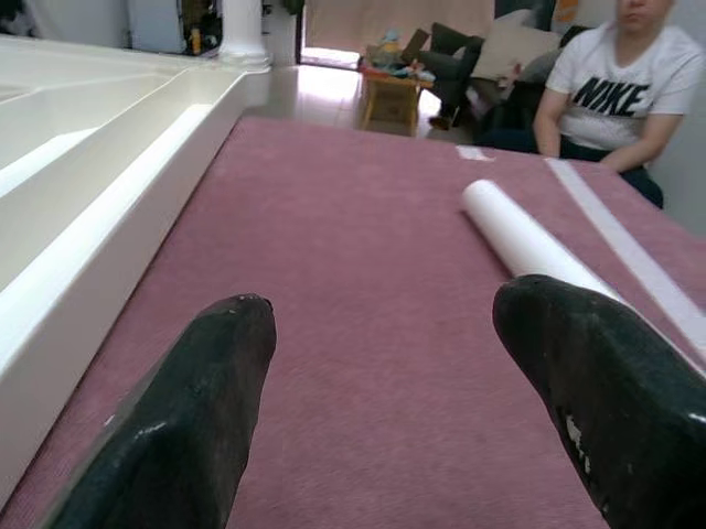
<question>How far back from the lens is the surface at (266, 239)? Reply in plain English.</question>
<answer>The camera is separated from the surface at (266, 239) by 0.277 m.</answer>
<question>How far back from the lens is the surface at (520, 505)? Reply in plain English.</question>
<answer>The camera is separated from the surface at (520, 505) by 0.155 m.</answer>
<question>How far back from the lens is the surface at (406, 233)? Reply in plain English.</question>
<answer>The camera is separated from the surface at (406, 233) by 0.307 m.</answer>
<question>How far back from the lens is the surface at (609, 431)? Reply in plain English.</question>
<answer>The camera is separated from the surface at (609, 431) by 0.065 m.</answer>
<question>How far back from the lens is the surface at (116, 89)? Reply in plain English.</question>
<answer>The camera is separated from the surface at (116, 89) by 0.395 m.</answer>
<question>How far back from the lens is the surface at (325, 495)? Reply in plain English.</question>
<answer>The camera is separated from the surface at (325, 495) by 0.151 m.</answer>
